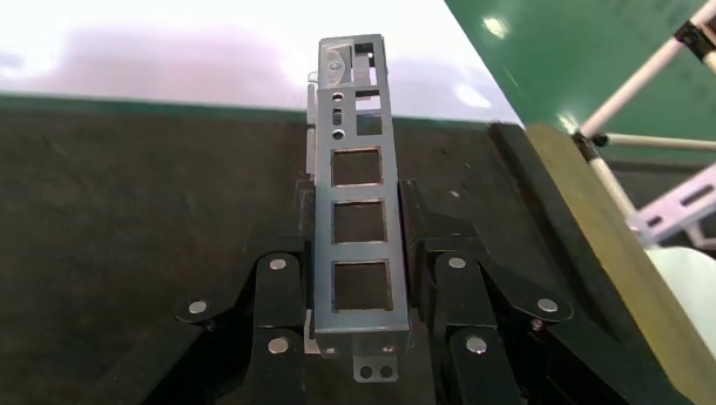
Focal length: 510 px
Q: Which object lies further away from the lens, the spot at pixel 346,98 or the spot at pixel 616,297? Return JSON.
A: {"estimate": "spot at pixel 616,297"}
Q: How far are the spot at pixel 272,324 and the dark tray at 41,227 from each other? [cm] Return JSON.
A: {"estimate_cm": 14.6}
Q: Which is closer to where the photo was taken from, the dark tray at 41,227 or the spot at pixel 504,248? Return JSON.
A: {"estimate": "dark tray at 41,227"}
Q: How far into the scene is the spot at pixel 620,365, counting from the camera? [cm] Return JSON.
A: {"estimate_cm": 9.4}
Q: What's the depth to the spot at pixel 348,204? [cm] Return JSON.
A: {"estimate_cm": 16.1}
Q: From where this photo was taken, how far away is the spot at pixel 639,276? [cm] Return JSON.
A: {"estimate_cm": 29.2}
Q: At what distance from the camera does the spot at pixel 272,324 appear? [cm] Return JSON.
A: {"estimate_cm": 10.1}
Q: Compute the norm of the vector from the spot at pixel 346,98 to the spot at pixel 616,297. [cm] Return JSON.
A: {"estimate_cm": 19.0}
